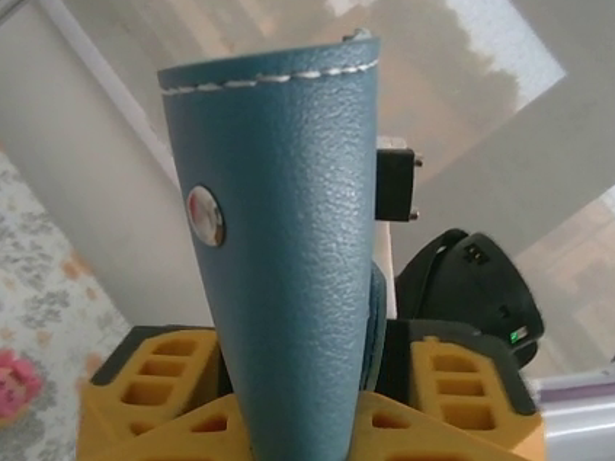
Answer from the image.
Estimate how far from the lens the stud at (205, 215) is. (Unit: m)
0.057 m
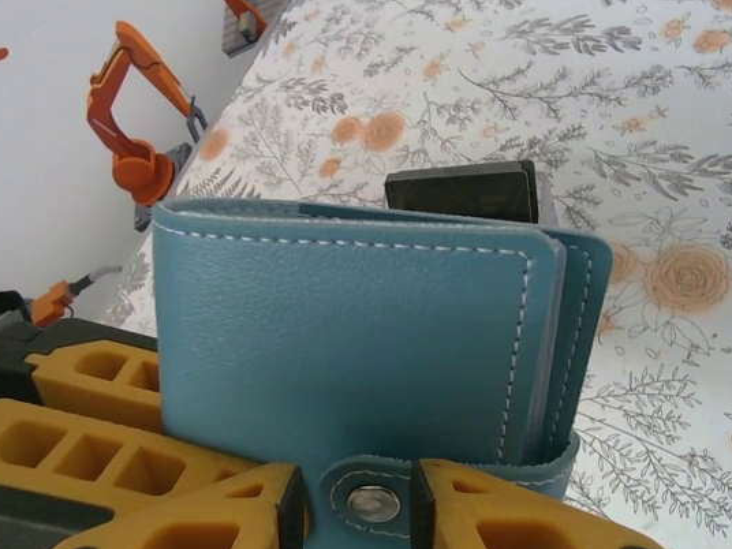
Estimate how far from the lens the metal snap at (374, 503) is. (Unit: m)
0.098 m
